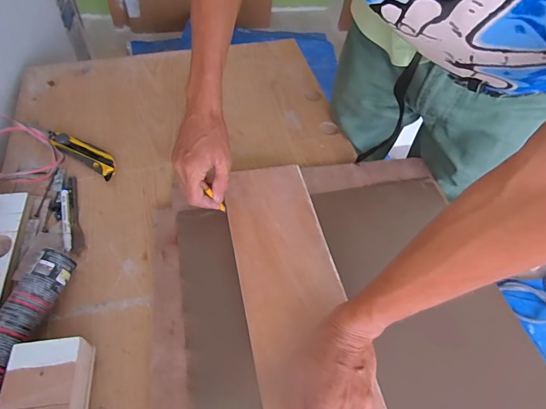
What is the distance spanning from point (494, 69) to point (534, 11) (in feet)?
0.203

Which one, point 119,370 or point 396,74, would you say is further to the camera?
point 396,74

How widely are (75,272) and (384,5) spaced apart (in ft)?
1.511

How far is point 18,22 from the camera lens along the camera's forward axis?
75.3 centimetres

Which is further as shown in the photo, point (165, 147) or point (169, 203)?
point (165, 147)

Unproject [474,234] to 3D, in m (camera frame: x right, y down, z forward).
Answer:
(0.143, 0.022, 0.260)

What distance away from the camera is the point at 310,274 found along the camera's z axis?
0.439 m

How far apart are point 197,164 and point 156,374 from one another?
0.253 metres

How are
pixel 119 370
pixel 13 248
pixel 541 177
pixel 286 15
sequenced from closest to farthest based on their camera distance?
pixel 541 177 < pixel 119 370 < pixel 13 248 < pixel 286 15

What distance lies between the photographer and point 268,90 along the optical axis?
708 millimetres

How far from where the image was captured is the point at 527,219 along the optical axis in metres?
0.235

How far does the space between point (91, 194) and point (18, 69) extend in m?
0.503

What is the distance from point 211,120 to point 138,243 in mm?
209

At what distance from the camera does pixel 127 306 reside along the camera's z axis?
1.412 feet

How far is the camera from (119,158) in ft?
1.850

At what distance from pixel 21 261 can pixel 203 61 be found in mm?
360

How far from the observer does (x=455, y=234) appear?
271mm

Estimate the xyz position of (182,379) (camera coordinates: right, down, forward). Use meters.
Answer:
(-0.105, 0.201, 0.386)

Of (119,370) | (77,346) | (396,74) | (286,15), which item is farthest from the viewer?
(286,15)

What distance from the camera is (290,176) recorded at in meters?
0.539

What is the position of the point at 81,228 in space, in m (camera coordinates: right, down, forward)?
(-0.286, 0.036, 0.483)

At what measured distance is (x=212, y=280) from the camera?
51.4 cm
